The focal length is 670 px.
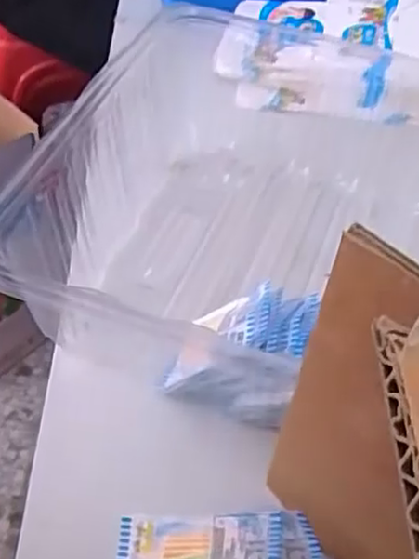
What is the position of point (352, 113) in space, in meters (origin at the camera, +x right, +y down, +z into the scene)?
(0.154, -0.178, 0.723)

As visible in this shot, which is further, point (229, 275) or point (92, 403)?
point (229, 275)

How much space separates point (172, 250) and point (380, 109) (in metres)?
0.285

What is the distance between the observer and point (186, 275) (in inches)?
23.38

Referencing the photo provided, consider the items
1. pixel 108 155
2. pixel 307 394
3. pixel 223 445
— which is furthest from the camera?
pixel 108 155

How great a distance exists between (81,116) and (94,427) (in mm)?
234

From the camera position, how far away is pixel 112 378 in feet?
1.654

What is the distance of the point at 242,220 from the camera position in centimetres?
63.2

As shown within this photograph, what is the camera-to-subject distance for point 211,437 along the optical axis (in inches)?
19.40

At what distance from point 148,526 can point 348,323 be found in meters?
0.227

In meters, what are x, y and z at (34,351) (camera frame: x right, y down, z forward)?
(-0.336, 0.138, 1.277)

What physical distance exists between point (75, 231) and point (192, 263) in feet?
0.430

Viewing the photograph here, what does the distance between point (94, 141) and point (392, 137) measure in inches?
12.92

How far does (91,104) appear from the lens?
51.0cm

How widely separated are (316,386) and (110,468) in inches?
8.99

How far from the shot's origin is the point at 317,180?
66.3cm

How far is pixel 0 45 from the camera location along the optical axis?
1.174 m

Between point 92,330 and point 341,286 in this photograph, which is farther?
point 92,330

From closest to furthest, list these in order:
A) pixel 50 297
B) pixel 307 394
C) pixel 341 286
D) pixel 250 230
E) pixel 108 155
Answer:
pixel 341 286 → pixel 307 394 → pixel 50 297 → pixel 108 155 → pixel 250 230

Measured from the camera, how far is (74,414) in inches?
19.86

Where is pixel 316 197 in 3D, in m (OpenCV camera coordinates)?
(0.105, -0.080, 0.659)

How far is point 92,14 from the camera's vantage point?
101.7cm

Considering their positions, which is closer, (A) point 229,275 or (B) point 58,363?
(B) point 58,363
